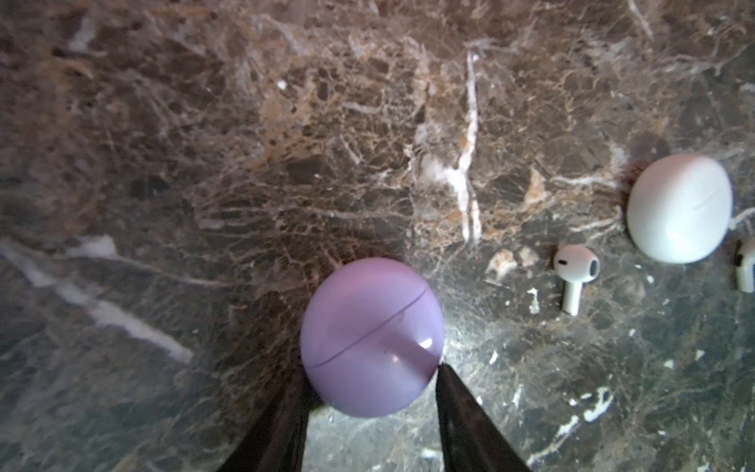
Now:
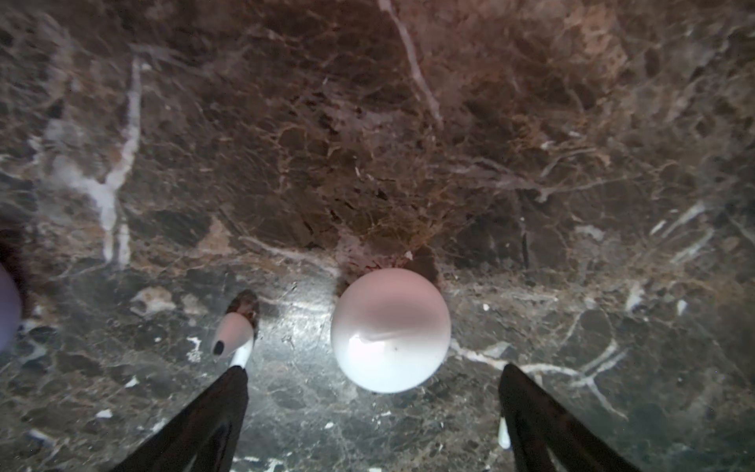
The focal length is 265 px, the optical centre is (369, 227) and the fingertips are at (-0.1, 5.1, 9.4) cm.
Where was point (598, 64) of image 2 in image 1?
out of view
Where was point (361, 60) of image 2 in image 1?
[601, 6]
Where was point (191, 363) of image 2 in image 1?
[533, 315]
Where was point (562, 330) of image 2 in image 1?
[751, 175]
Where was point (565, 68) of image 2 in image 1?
out of view
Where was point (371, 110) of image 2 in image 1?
[612, 42]
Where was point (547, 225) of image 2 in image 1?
[725, 93]
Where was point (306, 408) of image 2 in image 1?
[615, 323]
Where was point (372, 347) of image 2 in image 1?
[695, 216]
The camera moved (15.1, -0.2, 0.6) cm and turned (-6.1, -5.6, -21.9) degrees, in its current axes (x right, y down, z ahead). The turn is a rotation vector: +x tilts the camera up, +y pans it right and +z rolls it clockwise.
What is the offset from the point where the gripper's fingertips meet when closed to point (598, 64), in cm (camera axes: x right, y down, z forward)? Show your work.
Same point in image 1: out of view, so can't triangulate
Depth ≈ 10.5 cm
Right of the camera ≈ 9.1 cm
Down from the camera ≈ -6.0 cm
Offset = (right, down, depth) − fingertips = (9.1, -6.0, 10.5) − (-0.1, 5.1, 9.4) = (9.2, -11.1, 1.1) cm
Would the fingertips close on that exact spot? no
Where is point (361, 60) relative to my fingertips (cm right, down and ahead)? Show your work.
Same point in image 1: (601, 6)
Lens distortion: small
Without the rotation = (601, 6) rotated by (6.1, 5.6, 21.9) degrees = (765, 58)
Shift in x = 765 − 361 = 404 px
Pixels from centre = 765 − 369 = 396 px
Depth = (focal length × move right − pixels from centre × move ahead) ÷ shift = (265 × 15.1 − 396 × 0.6) ÷ 404 = (4001.5 − 237.6) ÷ 404 = 3763.9 ÷ 404 = 9.3 cm
Right of the camera ≈ -0.3 cm
Down from the camera ≈ -5.5 cm
Offset = (right, down, depth) − fingertips = (-0.3, -5.5, 9.3) − (-0.1, 5.1, 9.4) = (-0.2, -10.6, -0.1) cm
Would the fingertips close on that exact spot? no
